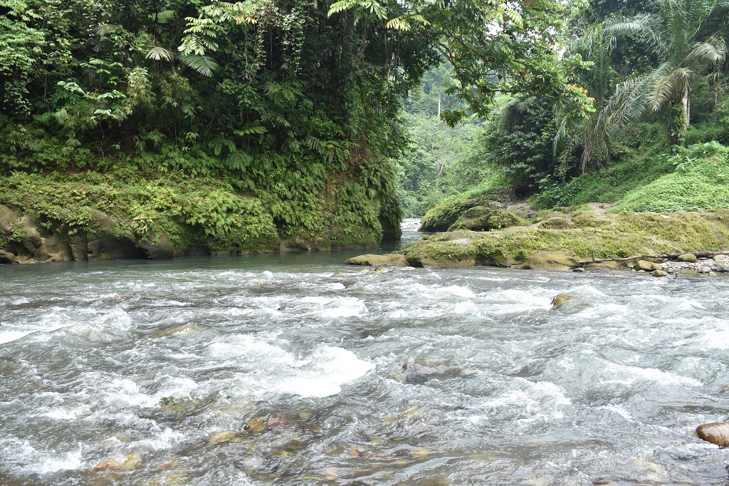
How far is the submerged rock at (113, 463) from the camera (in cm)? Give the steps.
Edge pixels: (92, 469), (141, 459)
Physical size ≈ 25.3 cm
Size in the image = sqrt((141 - 92)^2 + (469 - 459)^2) = 50 px
Focal length ≈ 510 px
Distance from the camera = focal length * physical size / size in the image = 510 * 25.3 / 50 = 258.1 cm
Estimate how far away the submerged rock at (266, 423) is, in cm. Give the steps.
Edge pixels: (244, 428), (286, 418)
Physical size ≈ 26.0 cm
Size in the image = sqrt((286 - 244)^2 + (428 - 418)^2) = 43 px
Distance from the camera = focal length * physical size / size in the image = 510 * 26.0 / 43 = 308.4 cm
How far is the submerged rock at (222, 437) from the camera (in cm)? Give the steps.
Edge pixels: (208, 440), (236, 433)
Physical size ≈ 16.4 cm
Size in the image = sqrt((236 - 208)^2 + (440 - 433)^2) = 29 px
Distance from the camera = focal length * physical size / size in the image = 510 * 16.4 / 29 = 288.4 cm
